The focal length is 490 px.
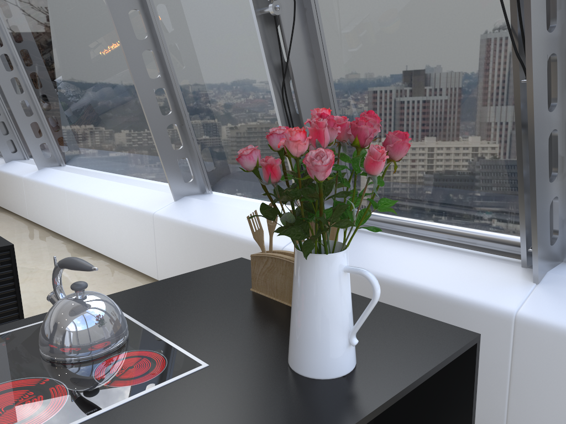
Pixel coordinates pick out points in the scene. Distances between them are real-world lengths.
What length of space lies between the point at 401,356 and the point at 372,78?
68.9 inches

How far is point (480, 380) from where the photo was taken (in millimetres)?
2094

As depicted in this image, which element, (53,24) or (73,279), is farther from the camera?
(53,24)

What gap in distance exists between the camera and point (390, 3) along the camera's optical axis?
7.59 ft

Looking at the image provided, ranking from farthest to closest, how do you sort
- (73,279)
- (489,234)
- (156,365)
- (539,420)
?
(73,279)
(489,234)
(539,420)
(156,365)

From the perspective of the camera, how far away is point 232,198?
13.2 ft

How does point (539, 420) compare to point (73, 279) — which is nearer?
point (539, 420)

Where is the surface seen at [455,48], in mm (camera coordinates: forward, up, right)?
(2193, 731, 770)

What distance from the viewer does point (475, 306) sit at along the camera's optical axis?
206 cm

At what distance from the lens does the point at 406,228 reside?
8.71 ft

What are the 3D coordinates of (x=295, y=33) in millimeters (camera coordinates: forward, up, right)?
(2632, 960, 70)

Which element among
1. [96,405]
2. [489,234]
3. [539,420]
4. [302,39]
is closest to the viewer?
[96,405]

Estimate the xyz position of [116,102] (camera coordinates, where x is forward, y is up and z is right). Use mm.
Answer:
(4794, 1073, -1630)

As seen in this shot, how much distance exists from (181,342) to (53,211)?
5139mm

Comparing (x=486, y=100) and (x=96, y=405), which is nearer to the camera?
(x=96, y=405)

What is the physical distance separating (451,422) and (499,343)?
0.75 meters

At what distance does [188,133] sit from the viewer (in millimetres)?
4055

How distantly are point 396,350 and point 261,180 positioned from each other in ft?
1.80

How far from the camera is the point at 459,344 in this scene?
4.07 feet

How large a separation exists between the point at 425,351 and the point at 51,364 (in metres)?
0.91

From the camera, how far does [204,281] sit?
1.74 metres

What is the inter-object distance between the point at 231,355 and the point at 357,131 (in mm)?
621

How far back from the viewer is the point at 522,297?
2.02m
